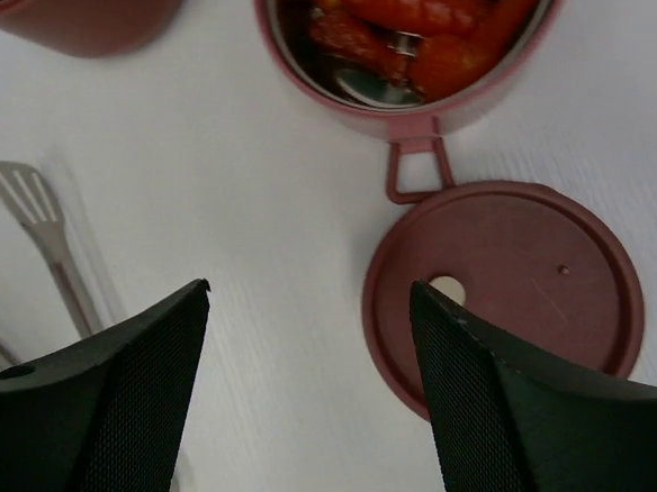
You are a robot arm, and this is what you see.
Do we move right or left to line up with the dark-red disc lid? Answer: Right.
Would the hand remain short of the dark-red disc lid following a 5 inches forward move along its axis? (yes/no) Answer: No.
